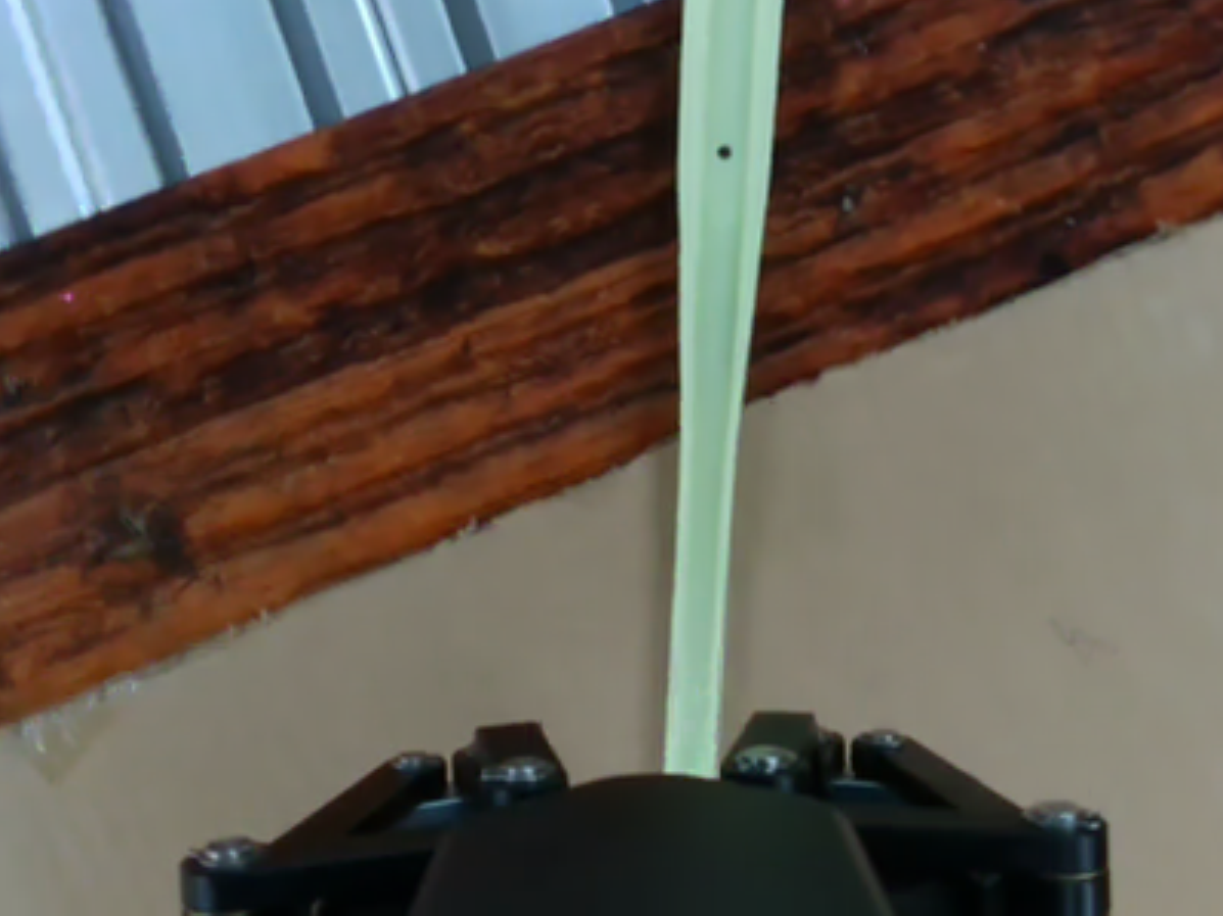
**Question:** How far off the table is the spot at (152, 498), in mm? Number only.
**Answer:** 0

